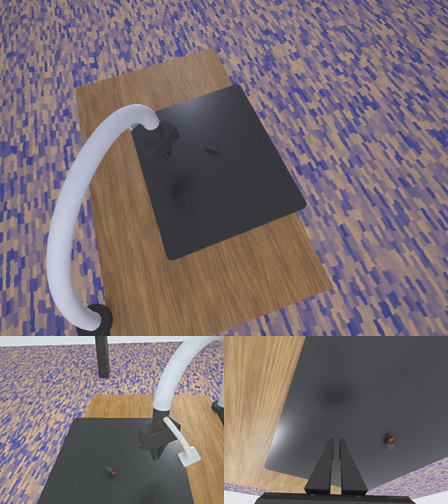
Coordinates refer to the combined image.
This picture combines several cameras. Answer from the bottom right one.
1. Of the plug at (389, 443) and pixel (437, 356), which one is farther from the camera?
the plug at (389, 443)
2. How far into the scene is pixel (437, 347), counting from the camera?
It's about 11.6 cm away.
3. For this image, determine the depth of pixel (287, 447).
Pixel (287, 447) sits about 23.4 cm away.
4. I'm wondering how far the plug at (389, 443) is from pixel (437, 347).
I'd say 17.4 cm.
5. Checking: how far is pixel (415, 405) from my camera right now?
The depth is 16.5 cm.
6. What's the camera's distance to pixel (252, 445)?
About 23.3 cm.
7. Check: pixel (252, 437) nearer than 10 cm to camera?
No.
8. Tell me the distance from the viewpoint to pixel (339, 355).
12.1 cm, roughly.
